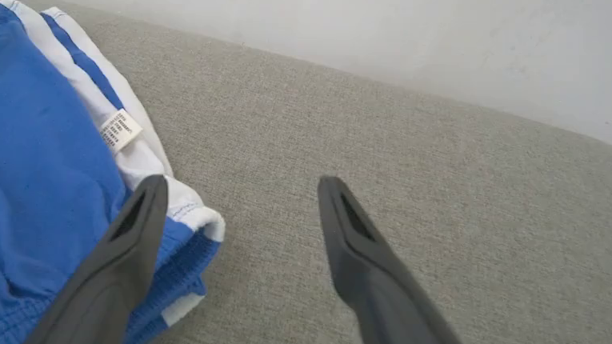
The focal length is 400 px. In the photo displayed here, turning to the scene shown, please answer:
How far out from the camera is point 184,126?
10.35 inches

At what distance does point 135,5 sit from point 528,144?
469mm

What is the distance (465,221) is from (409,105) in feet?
0.418

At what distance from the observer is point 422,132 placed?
329 millimetres

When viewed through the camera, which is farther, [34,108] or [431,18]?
[431,18]

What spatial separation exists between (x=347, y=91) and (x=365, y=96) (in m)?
0.016

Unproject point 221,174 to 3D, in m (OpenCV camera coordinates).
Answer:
(-0.053, 0.002, 0.242)

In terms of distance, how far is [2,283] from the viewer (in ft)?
0.400

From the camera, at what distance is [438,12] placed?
42.8 centimetres

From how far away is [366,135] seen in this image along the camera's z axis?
30.7cm

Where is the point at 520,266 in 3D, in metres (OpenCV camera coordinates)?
(0.123, 0.054, 0.255)

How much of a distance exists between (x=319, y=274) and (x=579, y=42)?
1.274 feet

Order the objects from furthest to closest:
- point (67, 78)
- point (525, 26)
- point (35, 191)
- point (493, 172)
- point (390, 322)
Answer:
point (525, 26)
point (493, 172)
point (67, 78)
point (35, 191)
point (390, 322)

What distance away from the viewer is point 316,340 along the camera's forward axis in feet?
0.636

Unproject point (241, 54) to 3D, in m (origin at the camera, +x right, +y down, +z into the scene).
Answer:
(-0.062, -0.113, 0.366)

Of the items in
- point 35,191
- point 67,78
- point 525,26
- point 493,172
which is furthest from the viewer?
point 525,26

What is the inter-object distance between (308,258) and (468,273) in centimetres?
9.1

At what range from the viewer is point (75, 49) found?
26.6cm

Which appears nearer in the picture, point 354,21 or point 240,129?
point 240,129

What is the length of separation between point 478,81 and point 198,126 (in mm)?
354

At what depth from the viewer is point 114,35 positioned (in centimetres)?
33.4

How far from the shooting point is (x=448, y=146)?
0.322 m
